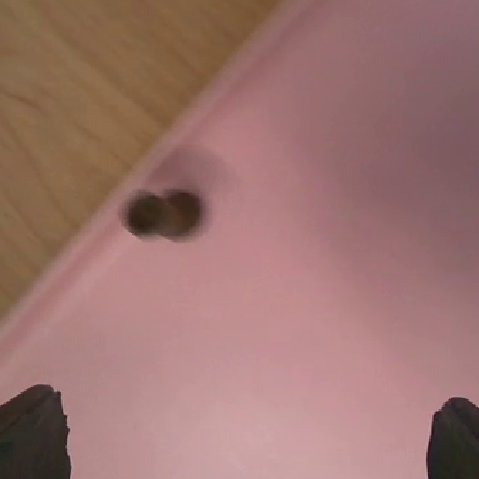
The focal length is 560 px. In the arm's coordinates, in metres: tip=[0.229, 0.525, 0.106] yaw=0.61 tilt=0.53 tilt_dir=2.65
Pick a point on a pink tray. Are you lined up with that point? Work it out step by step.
Pink tray: at (442, 164)
Going straight down, the gripper lands at: (322, 339)
Error right in the picture ~ 0.036 m
Error up in the picture ~ 0.054 m
Picture right, in the arm's axes = (cos(yaw), sin(yaw)) = (cos(0.61), sin(0.61)) = (0.820, 0.573)
Picture up, in the arm's axes = (-sin(yaw), cos(yaw)) = (-0.573, 0.820)
Move = error right * picture right + error up * picture up = 0.036 * (0.820, 0.573) + 0.054 * (-0.573, 0.820) = (-0.001, 0.065) m
New position = tip + move = (0.229, 0.525) + (-0.001, 0.065) = (0.228, 0.590) m
Distance to move = sqrt((-0.001)**2 + 0.065**2) = 0.065 m
Lined up (within 0.02 m)? 0.065 >= 0.02, so no
